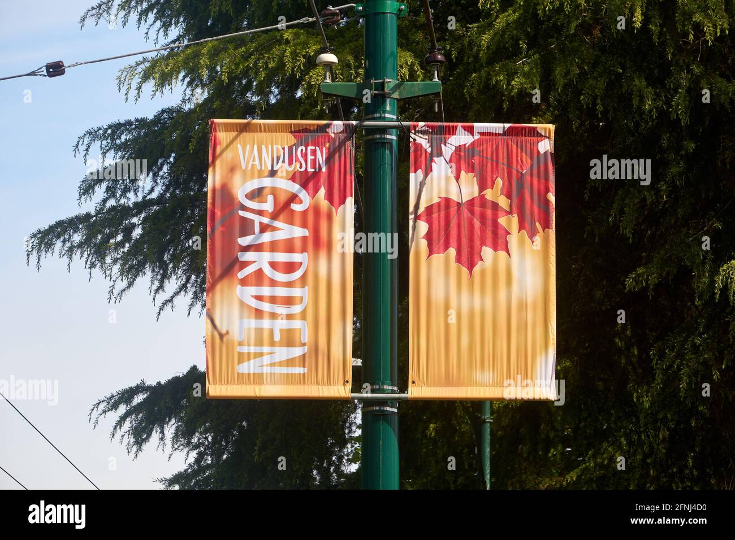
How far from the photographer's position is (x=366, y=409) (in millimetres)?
16234

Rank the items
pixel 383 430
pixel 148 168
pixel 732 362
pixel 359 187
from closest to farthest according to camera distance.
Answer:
pixel 383 430 < pixel 732 362 < pixel 359 187 < pixel 148 168

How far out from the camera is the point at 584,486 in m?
27.7

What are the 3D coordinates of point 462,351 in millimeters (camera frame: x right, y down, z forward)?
(796, 678, 16344)

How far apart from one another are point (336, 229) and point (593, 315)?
12.9m

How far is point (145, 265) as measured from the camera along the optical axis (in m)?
38.9

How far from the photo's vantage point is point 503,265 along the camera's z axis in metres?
16.7

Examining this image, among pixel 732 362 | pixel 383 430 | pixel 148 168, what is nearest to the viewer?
pixel 383 430

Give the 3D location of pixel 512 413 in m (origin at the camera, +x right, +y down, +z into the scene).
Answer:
(2.26, 2.24, 30.50)

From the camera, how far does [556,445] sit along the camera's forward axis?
28984 mm

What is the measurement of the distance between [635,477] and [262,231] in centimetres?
1199

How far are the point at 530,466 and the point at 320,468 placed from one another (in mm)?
5955

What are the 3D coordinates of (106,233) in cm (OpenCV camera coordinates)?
(-532, -74, 3978)

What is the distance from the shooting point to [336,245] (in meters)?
16.4

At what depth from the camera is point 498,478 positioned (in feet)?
101

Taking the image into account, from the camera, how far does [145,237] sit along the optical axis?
3784cm

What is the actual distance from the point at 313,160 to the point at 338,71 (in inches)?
464

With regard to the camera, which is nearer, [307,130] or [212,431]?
[307,130]

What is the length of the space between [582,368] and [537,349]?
40.4 ft

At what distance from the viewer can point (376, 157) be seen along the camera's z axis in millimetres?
16828

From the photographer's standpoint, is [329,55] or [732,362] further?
[732,362]

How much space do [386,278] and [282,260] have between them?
2.96 feet

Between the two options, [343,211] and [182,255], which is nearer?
[343,211]
